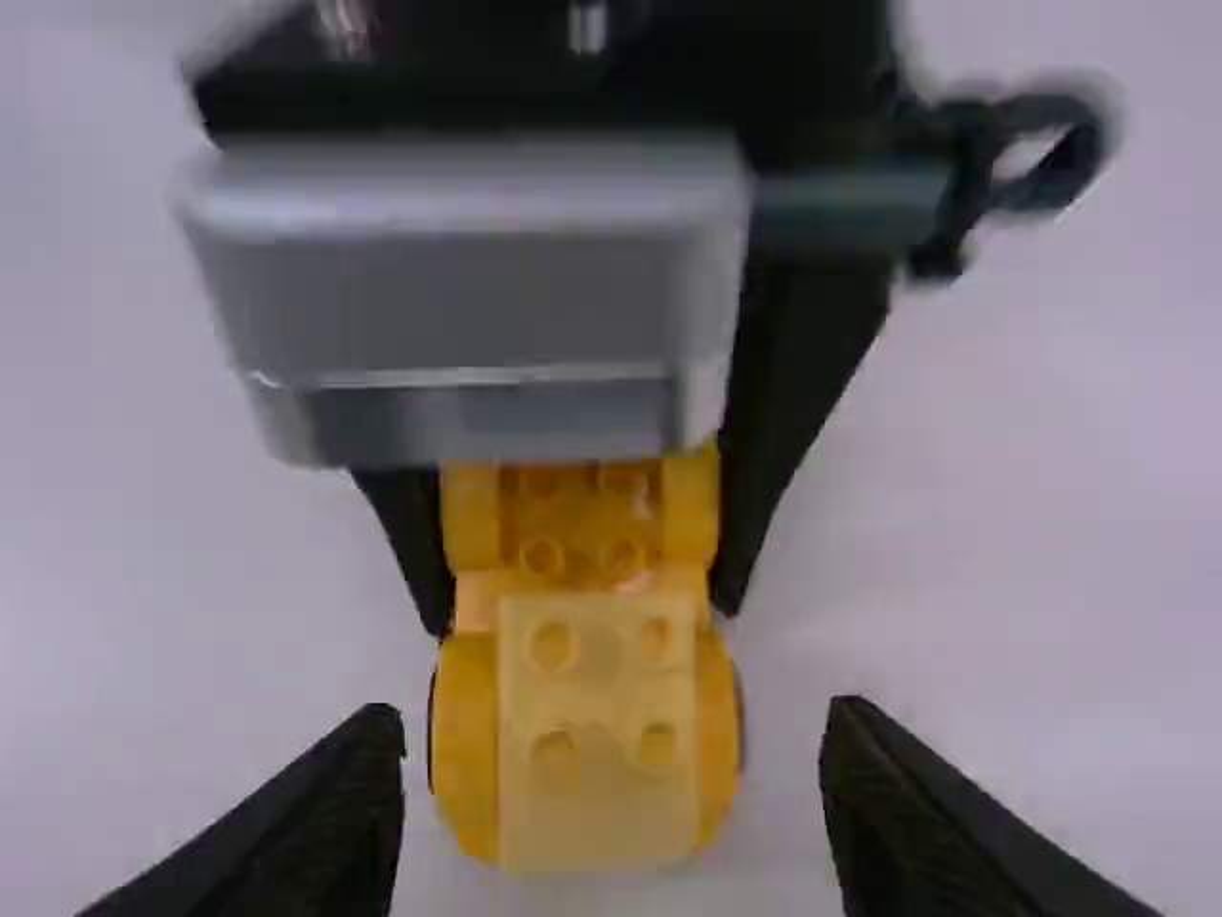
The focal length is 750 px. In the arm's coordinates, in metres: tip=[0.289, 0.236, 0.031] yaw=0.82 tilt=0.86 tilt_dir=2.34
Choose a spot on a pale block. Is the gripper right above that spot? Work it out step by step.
Pale block: at (596, 734)
Spot straight below the gripper: (607, 753)
Offset right in the image ≈ -0.001 m
Offset up in the image ≈ 0.003 m
Image right, in the arm's axes = (cos(yaw), sin(yaw)) = (cos(0.82), sin(0.82)) = (0.682, 0.731)
Image up, in the arm's axes = (-sin(yaw), cos(yaw)) = (-0.731, 0.682)
Move = offset right × image right + offset up × image up = -0.001 × (0.682, 0.731) + 0.003 × (-0.731, 0.682) = (-0.003, 0.001) m
Target = tip + move = (0.289, 0.236) + (-0.003, 0.001) = (0.286, 0.237) m
Length of the move = √((-0.003)² + 0.001²) = 0.003 m
Lined up (within 0.02 m)? 0.003 < 0.02, so yes
